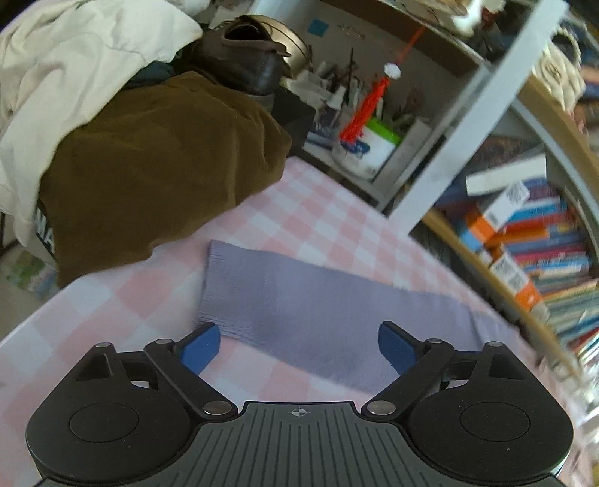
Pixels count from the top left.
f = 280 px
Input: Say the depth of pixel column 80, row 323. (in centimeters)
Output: 11.4cm
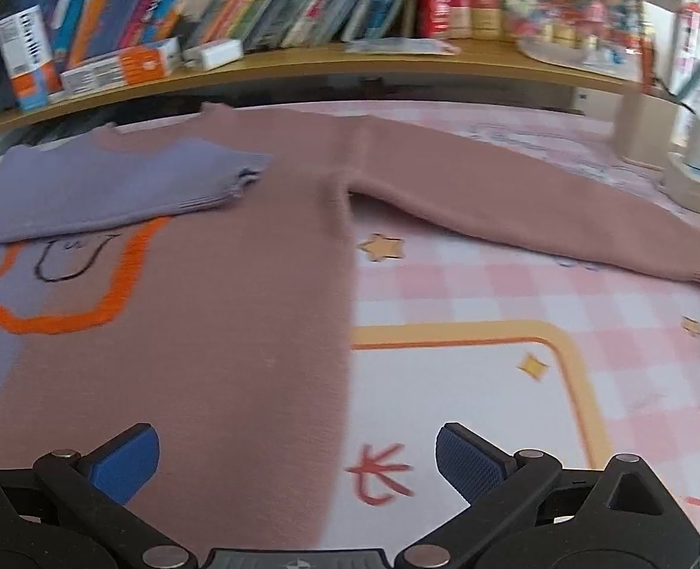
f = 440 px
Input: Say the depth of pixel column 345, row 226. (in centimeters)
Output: 25.4cm
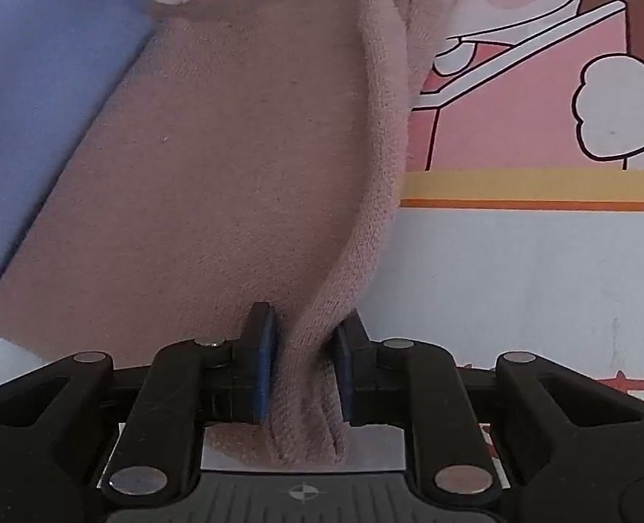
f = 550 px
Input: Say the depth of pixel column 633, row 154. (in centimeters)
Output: 15.2cm
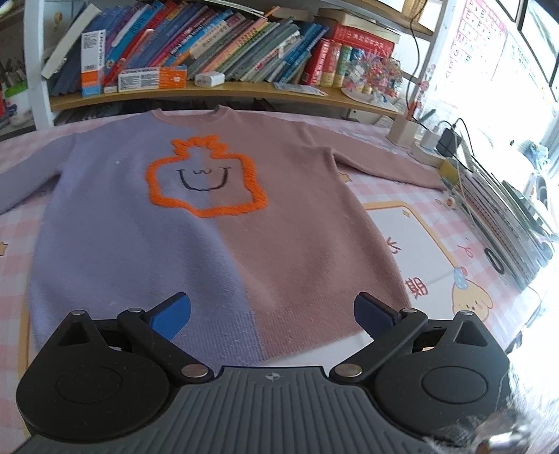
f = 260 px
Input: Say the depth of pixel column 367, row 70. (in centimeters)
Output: 54.7cm
